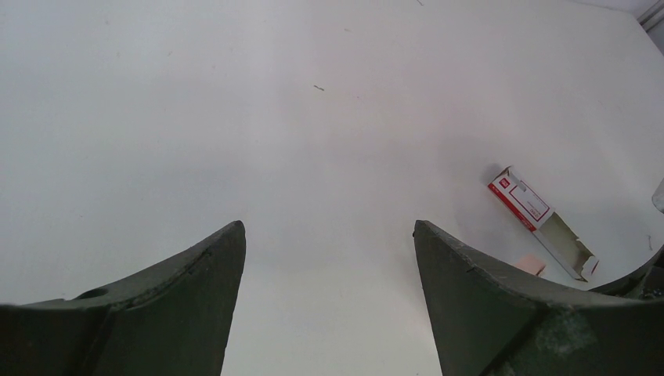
The camera is separated from the surface at (638, 46) by 0.637m.
The camera is separated from the box @ (541, 215) by 0.360m.
The camera is separated from the tiny loose staple @ (319, 88) by 0.381m.
The camera is separated from the surface at (434, 293) by 0.122m.
The camera is separated from the surface at (81, 236) by 0.253m.
